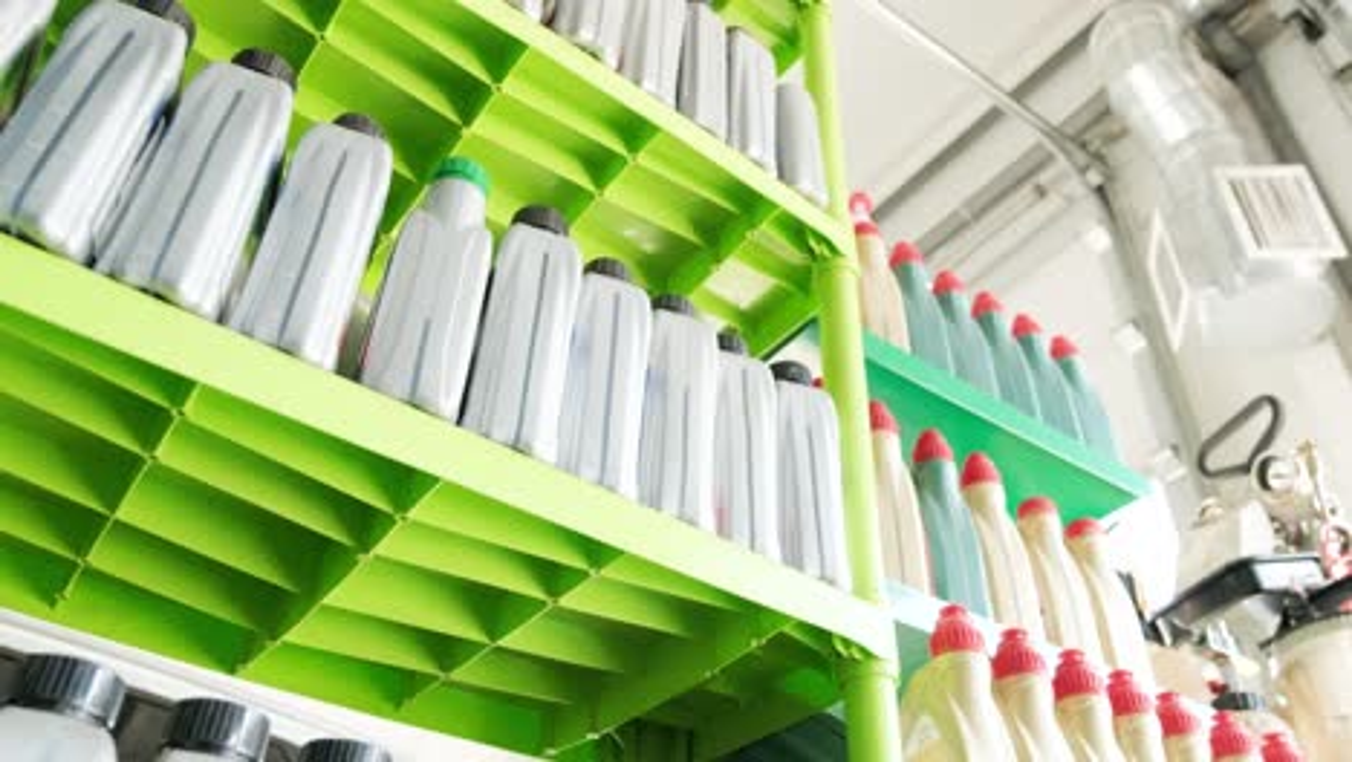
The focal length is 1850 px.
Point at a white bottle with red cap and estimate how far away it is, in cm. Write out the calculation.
Position in the image: (897, 506)
Edges: (876, 402), (914, 587)
Size in the image = √((914 − 876)² + (587 − 402)²) = 189 px
Actual size ≈ 21.2 cm
Distance = focal length × actual size / size in the image = 1850 × 21.2 / 189 = 207.5 cm
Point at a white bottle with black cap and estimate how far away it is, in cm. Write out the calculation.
Position in the image: (206, 186)
Edges: (154, 292), (267, 53)
Size in the image = √((267 − 154)² + (292 − 53)²) = 264 px
Actual size ≈ 21.8 cm
Distance = focal length × actual size / size in the image = 1850 × 21.8 / 264 = 152.8 cm
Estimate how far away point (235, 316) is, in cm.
150.5
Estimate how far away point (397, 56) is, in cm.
182.8
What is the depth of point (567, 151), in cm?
193.3
